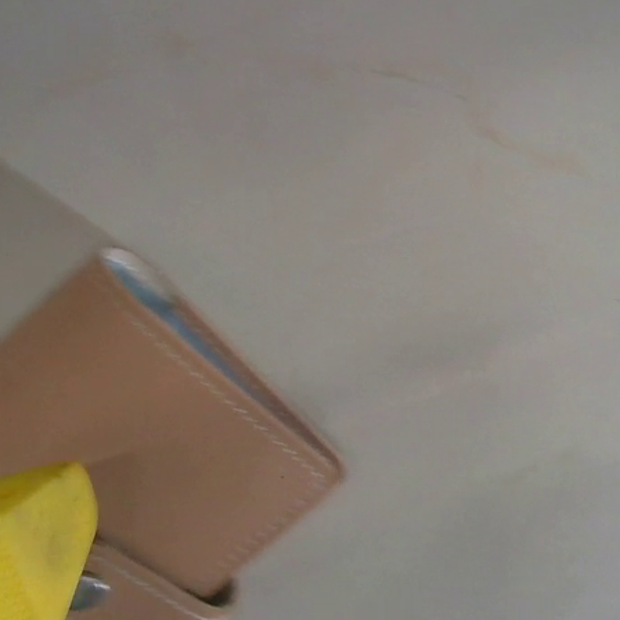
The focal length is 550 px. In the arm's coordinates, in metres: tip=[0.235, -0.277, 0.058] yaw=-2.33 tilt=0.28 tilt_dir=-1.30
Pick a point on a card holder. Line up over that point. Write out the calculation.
Card holder: pixel (148, 428)
Where the gripper would land: (340, 394)
Offset right in the image ~ -0.040 m
Offset up in the image ~ 0.003 m
Image right, in the arm's axes = (cos(yaw), sin(yaw)) = (cos(-2.33), sin(-2.33)) = (-0.688, -0.725)
Image up, in the arm's axes = (-sin(yaw), cos(yaw)) = (0.725, -0.688)
Move = offset right * image right + offset up * image up = -0.040 * (-0.688, -0.725) + 0.003 * (0.725, -0.688) = (0.030, 0.027) m
Target = tip + move = (0.235, -0.277) + (0.030, 0.027) = (0.265, -0.250) m
Length of the move = sqrt(0.030**2 + 0.027**2) = 0.040 m
Already lined up (within 0.02 m)? 0.040 >= 0.02, so no
